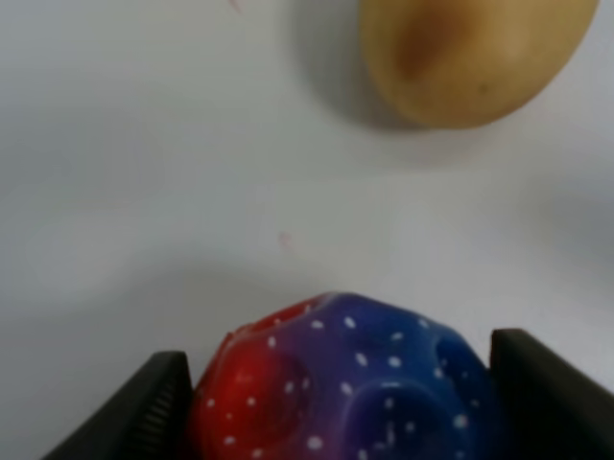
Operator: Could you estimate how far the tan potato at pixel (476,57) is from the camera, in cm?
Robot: 13.6 cm.
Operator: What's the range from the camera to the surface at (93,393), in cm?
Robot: 15.8 cm.
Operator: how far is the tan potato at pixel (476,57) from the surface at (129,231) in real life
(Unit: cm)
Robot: 10.5 cm.
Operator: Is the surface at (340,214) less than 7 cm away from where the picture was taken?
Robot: Nope.
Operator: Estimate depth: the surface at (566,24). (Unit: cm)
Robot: 13.4 cm.
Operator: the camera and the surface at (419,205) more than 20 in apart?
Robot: Nope.
